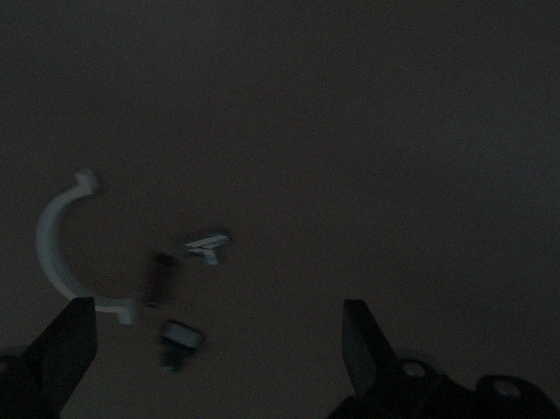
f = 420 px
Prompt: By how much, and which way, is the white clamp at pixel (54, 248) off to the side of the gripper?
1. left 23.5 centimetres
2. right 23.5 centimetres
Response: 1

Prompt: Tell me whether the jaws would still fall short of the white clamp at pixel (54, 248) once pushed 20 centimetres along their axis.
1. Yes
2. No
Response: 1

